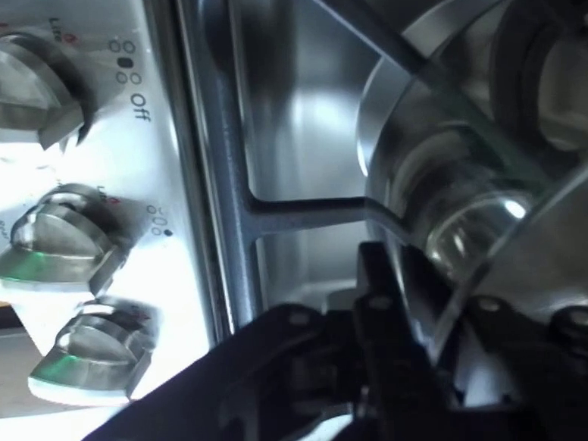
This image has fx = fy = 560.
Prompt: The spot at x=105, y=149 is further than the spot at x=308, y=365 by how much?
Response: Roughly 4.4 inches

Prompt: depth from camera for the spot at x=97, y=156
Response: Roughly 9.1 inches

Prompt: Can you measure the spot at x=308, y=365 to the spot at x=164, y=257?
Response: Roughly 6.1 inches

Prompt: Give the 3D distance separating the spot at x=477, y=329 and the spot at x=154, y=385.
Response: Roughly 9.2 inches

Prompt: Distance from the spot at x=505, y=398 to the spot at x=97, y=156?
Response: Roughly 7.4 inches

